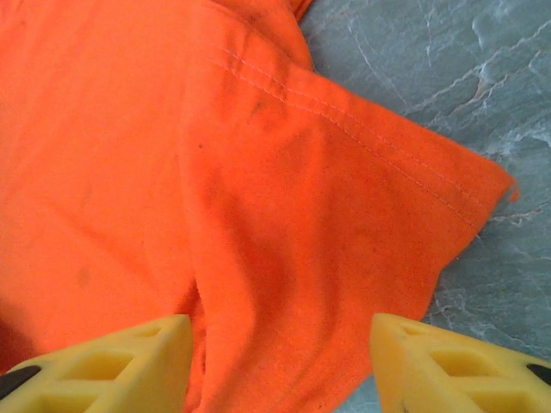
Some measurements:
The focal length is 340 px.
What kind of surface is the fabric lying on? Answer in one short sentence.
It is lying on a grey-green, stone-like surface with pale veins.
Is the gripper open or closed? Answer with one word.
Open
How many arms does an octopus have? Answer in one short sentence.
An octopus has eight arms.
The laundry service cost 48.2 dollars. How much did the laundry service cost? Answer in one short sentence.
The laundry service cost 48.2 dollars.
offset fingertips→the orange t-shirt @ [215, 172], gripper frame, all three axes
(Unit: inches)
left by 1.0; up by 0.9; forward by 2.4
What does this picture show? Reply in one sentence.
A bright orange piece of clothing with a stitched hem lies on a grey-green stone-like surface, with two yellow gripper fingers at the bottom of the view.
